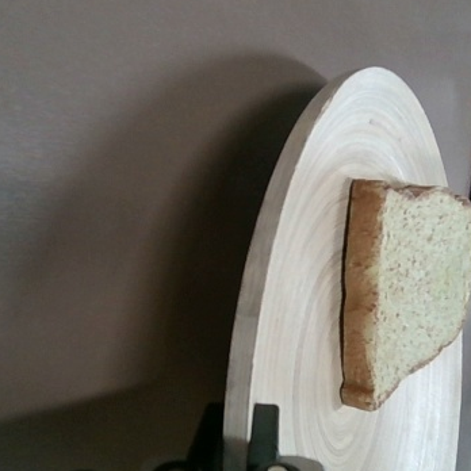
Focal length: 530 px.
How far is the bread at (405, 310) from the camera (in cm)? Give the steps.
Actual span ≈ 10.9 cm
Endpoints: (400, 382), (414, 186)
Apparent span = √((414 - 400)² + (382 - 186)²) = 196 px
Depth = focal length · actual span / apparent span = 530 · 10.9 / 196 = 29.5 cm
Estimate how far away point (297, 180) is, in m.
0.18
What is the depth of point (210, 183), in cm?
20.2
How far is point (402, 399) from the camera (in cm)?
34.9
